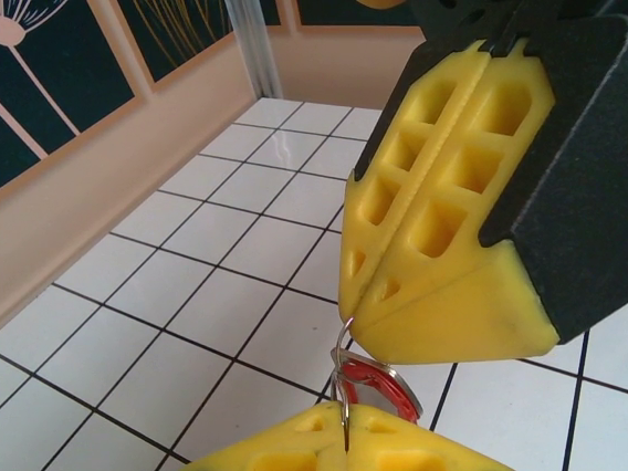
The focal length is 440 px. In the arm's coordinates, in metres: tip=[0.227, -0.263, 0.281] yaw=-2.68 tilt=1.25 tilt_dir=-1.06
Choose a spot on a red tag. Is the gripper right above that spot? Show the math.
Red tag: at (388, 388)
Going straight down, the gripper lands: below the picture
Offset right in the picture ≈ 0.010 m
Offset up in the picture ≈ 0.011 m
Picture right, in the arm's axes = (cos(yaw), sin(yaw)) = (cos(-2.68), sin(-2.68)) = (-0.895, -0.445)
Picture up, in the arm's axes = (-sin(yaw), cos(yaw)) = (0.445, -0.895)
Move = offset right · picture right + offset up · picture up = 0.010 · (-0.895, -0.445) + 0.011 · (0.445, -0.895) = (-0.004, -0.014) m
New position = tip + move = (0.227, -0.263) + (-0.004, -0.014) = (0.223, -0.277) m
Length of the move = √((-0.004)² + (-0.014)²) = 0.015 m
Lined up (within 0.02 m)? 0.015 < 0.02, so yes
